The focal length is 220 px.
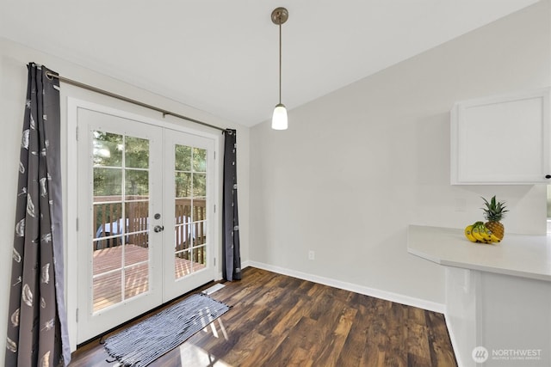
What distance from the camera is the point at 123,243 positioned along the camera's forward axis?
2100 mm

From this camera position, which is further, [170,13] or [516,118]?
[516,118]

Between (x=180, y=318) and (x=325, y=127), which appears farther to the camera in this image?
(x=325, y=127)

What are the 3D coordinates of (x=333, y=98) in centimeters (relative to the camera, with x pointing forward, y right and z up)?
(299, 79, 116)

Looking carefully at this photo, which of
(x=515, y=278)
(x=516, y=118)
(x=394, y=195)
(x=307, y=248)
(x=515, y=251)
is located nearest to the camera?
(x=515, y=278)

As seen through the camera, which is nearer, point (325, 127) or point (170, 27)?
point (170, 27)

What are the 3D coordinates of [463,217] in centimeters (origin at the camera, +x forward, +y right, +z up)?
(227, 194, -35)

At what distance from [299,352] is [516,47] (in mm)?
3418

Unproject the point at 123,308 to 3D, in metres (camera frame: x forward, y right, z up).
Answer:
(2.10, -1.45, -1.19)

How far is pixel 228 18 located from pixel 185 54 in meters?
0.52

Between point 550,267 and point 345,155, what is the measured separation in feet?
6.52

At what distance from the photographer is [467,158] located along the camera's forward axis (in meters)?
2.04

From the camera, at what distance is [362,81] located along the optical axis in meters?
2.81

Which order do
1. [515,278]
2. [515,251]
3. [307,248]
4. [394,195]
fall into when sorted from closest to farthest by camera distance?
[515,278], [515,251], [394,195], [307,248]

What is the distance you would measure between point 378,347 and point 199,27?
9.85ft

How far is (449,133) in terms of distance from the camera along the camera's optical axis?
233 cm

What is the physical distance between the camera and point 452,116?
216 centimetres

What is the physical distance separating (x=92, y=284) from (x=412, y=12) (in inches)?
143

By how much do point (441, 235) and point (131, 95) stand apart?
125 inches

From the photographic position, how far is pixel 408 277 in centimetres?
252

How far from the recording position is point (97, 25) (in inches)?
60.0

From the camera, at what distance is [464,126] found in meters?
2.04

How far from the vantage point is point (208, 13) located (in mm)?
1626
